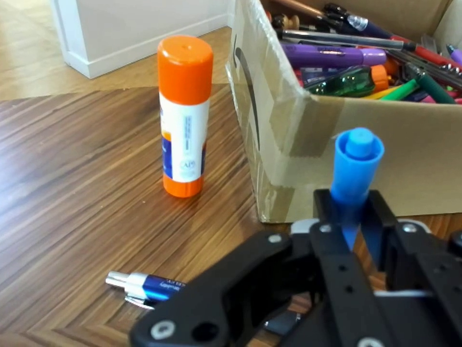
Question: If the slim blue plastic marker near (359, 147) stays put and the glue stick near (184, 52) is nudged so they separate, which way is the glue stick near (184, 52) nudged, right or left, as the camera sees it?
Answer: Left.

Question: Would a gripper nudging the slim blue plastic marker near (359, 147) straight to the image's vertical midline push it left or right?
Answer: Left.

